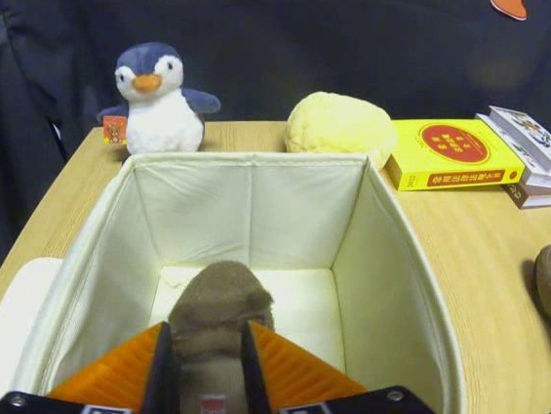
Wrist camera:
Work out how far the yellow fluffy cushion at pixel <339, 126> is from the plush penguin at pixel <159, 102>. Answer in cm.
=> 25.5 centimetres
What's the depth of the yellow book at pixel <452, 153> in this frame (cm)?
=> 49.6 centimetres
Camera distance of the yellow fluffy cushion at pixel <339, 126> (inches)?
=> 16.6 inches
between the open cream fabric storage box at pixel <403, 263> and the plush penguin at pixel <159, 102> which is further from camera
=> the plush penguin
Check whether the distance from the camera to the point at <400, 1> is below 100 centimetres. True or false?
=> true
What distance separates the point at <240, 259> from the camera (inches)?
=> 12.7 inches
